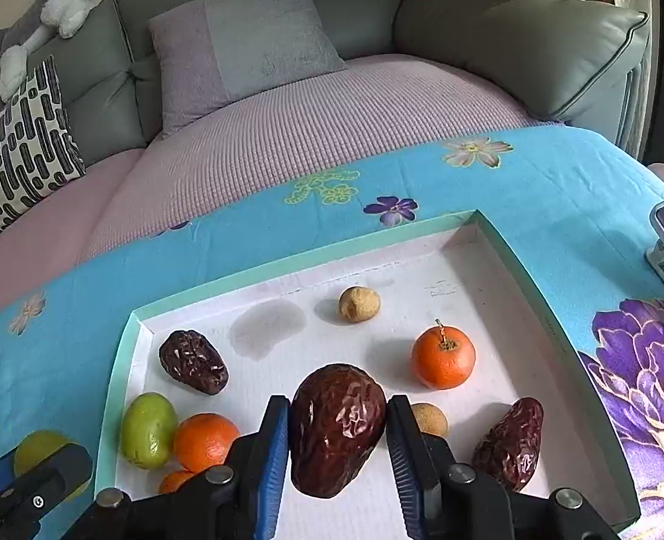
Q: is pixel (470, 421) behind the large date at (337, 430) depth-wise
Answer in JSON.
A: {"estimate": true}
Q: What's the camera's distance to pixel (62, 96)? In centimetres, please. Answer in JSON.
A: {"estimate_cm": 77.6}
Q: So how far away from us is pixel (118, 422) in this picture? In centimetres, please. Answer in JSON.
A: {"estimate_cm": 21.2}
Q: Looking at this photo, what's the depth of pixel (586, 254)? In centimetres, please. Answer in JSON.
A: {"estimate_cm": 23.7}
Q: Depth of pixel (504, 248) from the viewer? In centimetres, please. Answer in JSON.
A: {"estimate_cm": 22.9}
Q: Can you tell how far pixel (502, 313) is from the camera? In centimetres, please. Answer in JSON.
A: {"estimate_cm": 22.3}
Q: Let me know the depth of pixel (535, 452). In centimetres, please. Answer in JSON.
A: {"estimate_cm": 13.4}
